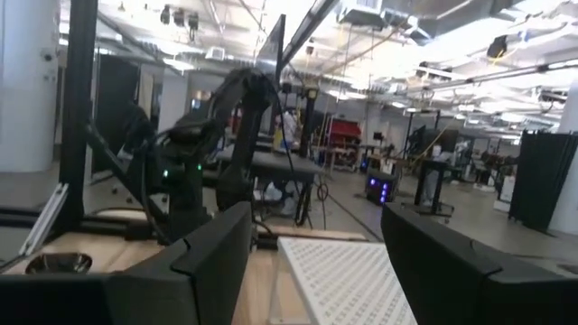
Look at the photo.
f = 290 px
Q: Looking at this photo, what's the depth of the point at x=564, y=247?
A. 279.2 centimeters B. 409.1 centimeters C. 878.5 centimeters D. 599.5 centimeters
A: B
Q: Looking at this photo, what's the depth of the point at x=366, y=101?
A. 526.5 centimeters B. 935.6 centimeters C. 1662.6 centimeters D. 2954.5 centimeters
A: A
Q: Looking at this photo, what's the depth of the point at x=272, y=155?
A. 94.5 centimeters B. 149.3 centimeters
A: B
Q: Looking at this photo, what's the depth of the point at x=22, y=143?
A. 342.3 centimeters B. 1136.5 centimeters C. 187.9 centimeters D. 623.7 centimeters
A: A
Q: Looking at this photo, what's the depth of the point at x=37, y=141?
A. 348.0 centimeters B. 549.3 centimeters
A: A
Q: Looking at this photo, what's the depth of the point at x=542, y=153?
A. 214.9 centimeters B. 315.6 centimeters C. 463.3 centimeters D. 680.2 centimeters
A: C
